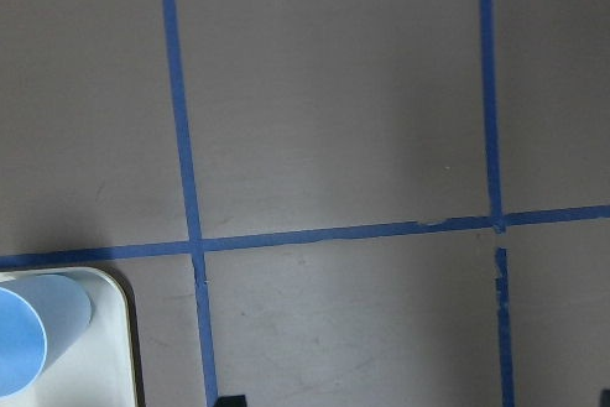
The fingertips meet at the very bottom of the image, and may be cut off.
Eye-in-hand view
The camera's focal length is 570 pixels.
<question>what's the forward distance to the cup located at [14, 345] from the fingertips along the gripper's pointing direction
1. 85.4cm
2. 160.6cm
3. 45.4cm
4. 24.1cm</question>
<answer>4</answer>
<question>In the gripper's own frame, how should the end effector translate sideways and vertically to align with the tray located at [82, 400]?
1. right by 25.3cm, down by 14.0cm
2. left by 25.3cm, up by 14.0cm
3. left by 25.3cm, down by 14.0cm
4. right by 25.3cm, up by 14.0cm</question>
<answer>3</answer>
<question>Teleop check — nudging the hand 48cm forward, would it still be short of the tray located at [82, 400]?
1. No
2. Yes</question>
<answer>1</answer>
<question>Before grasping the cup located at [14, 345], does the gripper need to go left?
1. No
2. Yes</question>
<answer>2</answer>
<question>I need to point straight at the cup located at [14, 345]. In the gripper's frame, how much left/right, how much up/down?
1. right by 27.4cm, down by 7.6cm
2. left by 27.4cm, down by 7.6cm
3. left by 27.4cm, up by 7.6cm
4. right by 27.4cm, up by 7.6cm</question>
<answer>2</answer>
